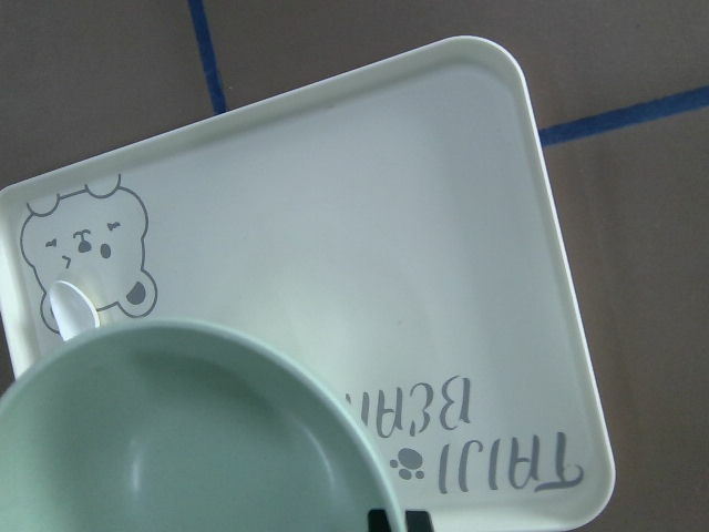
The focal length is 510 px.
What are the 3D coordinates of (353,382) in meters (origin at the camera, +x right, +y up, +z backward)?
(-0.001, -0.072, -0.309)

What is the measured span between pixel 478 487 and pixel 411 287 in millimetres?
120

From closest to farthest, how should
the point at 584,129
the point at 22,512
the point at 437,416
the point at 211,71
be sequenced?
the point at 22,512 → the point at 584,129 → the point at 437,416 → the point at 211,71

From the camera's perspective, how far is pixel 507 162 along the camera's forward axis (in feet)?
0.914

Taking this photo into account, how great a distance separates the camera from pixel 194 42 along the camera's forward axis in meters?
0.329

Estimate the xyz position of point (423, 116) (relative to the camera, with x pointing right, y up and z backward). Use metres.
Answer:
(0.038, 0.084, -0.290)

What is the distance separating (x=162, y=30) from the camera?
1.099 ft

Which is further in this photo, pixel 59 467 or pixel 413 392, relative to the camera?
pixel 413 392

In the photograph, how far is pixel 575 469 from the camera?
0.908ft

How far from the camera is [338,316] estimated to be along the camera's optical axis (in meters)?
0.310

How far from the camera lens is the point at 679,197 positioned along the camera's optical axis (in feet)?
0.845

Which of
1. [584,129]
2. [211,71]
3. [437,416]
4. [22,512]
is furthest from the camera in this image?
[211,71]

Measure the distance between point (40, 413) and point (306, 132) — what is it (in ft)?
0.661

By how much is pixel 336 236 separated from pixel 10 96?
27.2cm

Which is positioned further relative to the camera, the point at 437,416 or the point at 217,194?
the point at 217,194

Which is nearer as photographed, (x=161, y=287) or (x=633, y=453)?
(x=633, y=453)

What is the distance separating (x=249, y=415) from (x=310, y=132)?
17.9 cm

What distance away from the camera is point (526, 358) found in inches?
11.06

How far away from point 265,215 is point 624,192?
0.203 meters

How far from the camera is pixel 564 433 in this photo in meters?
0.278

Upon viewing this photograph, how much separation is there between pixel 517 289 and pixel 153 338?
0.187 m

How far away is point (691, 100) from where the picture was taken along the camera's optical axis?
25.4 centimetres

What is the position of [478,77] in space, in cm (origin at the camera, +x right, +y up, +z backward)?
(6.7, 10.3, -28.1)
